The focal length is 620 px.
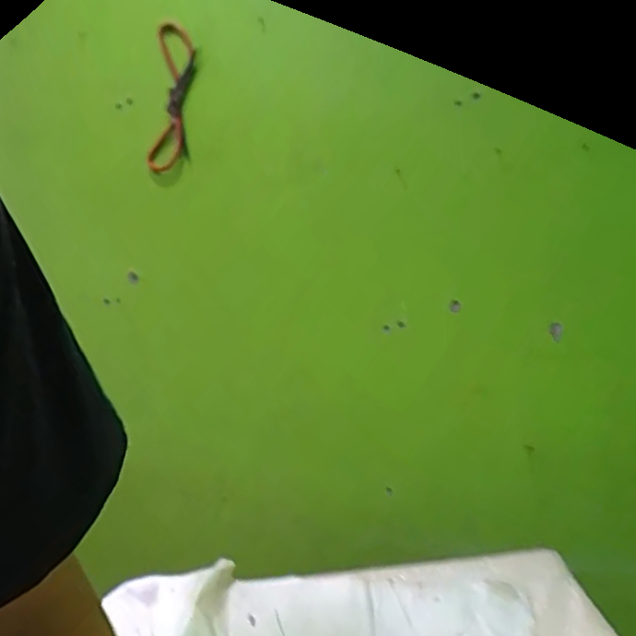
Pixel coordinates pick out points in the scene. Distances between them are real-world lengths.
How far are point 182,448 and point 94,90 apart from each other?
680 mm

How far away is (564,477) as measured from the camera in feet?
3.327

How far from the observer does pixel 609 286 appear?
1.853ft

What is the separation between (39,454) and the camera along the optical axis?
29.3 centimetres

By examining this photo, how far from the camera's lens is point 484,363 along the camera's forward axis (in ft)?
2.791

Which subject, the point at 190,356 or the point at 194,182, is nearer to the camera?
the point at 194,182

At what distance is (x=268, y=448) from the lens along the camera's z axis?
119.1 centimetres

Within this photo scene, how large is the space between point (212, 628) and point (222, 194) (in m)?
0.599

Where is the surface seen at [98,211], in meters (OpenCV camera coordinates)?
(-0.382, -0.185, 1.069)

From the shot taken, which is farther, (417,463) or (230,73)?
(417,463)

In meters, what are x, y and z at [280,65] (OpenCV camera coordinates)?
(-0.050, -0.337, 0.823)

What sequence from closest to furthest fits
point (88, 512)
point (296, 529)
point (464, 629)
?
point (88, 512), point (464, 629), point (296, 529)

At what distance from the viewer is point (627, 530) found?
1048 millimetres

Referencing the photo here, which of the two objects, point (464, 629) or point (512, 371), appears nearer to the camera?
point (464, 629)

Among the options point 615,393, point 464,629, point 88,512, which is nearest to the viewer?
point 88,512

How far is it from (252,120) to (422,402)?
49.5cm

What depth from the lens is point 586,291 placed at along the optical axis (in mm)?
615

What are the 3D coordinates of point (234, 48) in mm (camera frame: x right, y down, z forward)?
(-120, -388, 886)

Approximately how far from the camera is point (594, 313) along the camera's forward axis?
2.185 feet

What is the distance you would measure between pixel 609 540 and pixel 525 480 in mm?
208

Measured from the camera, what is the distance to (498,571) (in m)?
0.816

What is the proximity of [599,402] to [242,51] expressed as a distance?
710mm

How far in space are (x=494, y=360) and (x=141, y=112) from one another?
0.653 metres
